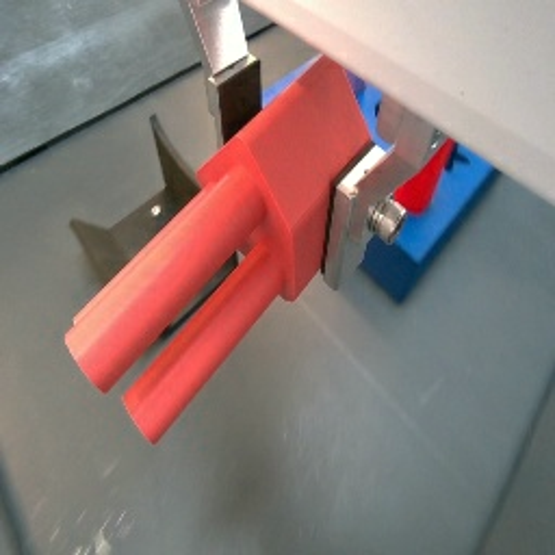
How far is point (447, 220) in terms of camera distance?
300mm

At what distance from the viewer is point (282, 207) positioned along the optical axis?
0.111m

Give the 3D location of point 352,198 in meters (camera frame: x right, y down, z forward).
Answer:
(0.027, -0.020, 0.112)

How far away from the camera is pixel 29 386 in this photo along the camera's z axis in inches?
10.95

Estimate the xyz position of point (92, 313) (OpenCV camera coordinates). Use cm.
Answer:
(-5.2, 0.8, 9.8)

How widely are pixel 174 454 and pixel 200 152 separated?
0.271m

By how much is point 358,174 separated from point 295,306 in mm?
206

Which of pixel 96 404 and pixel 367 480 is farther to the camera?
pixel 96 404

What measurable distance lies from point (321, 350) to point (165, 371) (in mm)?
199

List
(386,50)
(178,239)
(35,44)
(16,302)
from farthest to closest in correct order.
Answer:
1. (35,44)
2. (16,302)
3. (178,239)
4. (386,50)

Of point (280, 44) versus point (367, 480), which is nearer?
point (367, 480)

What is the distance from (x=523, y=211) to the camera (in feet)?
1.234

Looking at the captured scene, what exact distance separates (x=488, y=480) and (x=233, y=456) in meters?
0.191

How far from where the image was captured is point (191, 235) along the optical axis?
0.106 m

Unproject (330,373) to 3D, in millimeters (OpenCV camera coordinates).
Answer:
(50, 61, 286)

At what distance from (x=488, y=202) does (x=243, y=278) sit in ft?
1.205

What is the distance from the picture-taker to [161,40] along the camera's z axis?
47.9cm

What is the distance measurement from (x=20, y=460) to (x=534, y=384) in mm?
413

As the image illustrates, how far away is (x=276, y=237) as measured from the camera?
0.120 metres

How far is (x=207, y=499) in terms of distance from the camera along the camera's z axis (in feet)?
0.791

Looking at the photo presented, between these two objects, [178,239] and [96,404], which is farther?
[96,404]

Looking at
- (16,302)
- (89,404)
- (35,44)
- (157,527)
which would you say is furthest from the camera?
(35,44)

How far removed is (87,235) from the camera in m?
0.311
